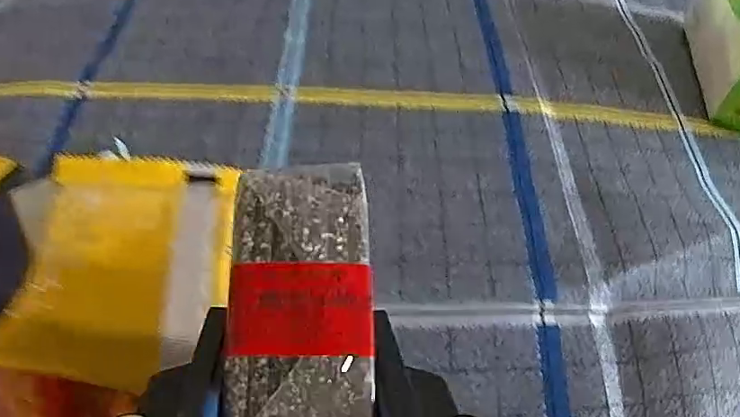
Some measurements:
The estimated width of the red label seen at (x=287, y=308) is 2 cm.
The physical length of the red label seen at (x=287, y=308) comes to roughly 3 cm.
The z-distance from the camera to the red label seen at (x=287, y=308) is 10 cm.
